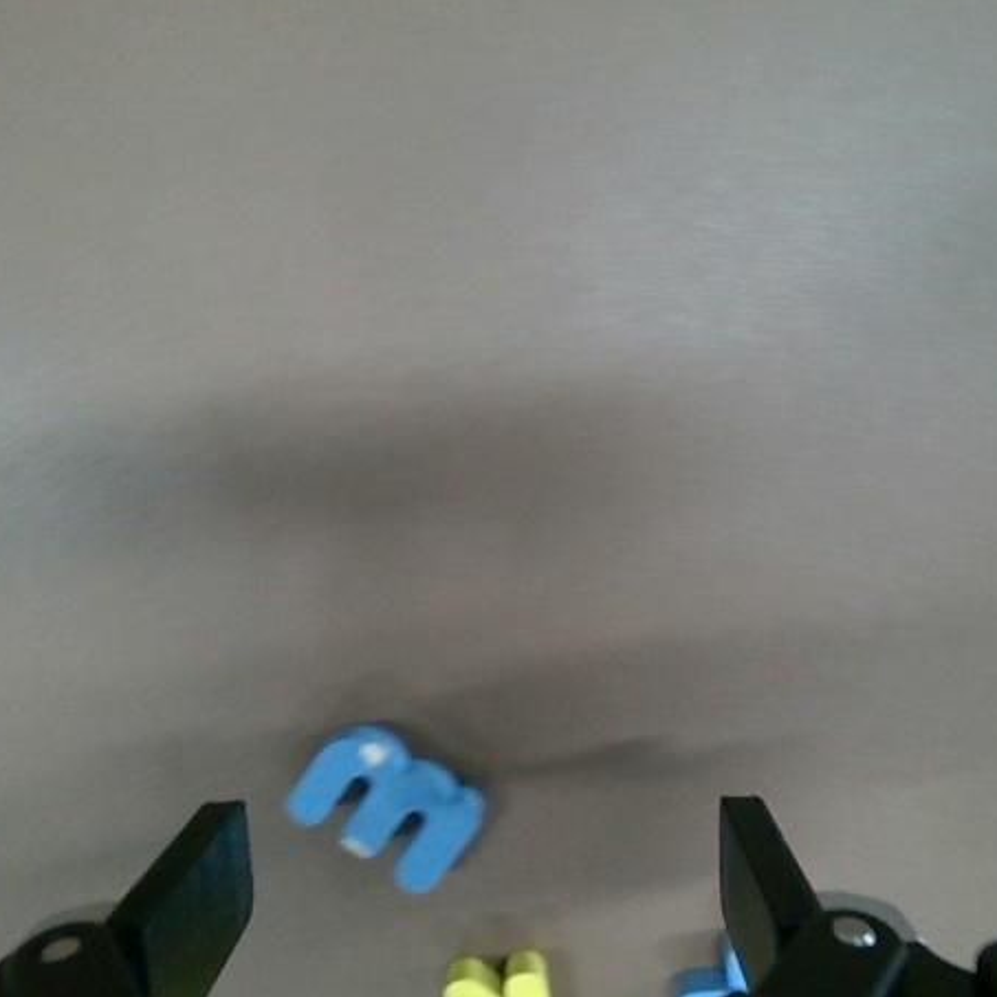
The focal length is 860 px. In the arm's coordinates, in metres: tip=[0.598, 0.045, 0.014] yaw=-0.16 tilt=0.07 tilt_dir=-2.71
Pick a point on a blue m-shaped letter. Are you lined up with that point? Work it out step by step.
Blue m-shaped letter: at (384, 804)
Where the gripper would land: (494, 770)
Error right in the image ≈ -0.023 m
Error up in the image ≈ -0.004 m
Image right, in the arm's axes = (cos(yaw), sin(yaw)) = (cos(-0.16), sin(-0.16)) = (0.987, -0.159)
Image up, in the arm's axes = (-sin(yaw), cos(yaw)) = (0.159, 0.987)
Move = error right · image right + error up · image up = -0.023 · (0.987, -0.159) + (-0.004) · (0.159, 0.987) = (-0.023, 0.000) m
Goal = tip + move = (0.598, 0.045) + (-0.023, 0.000) = (0.575, 0.045) m
Length of the move = √((-0.023)² + 0.000²) = 0.023 m
Lined up (within 0.02 m)? 0.023 ≥ 0.02, so no
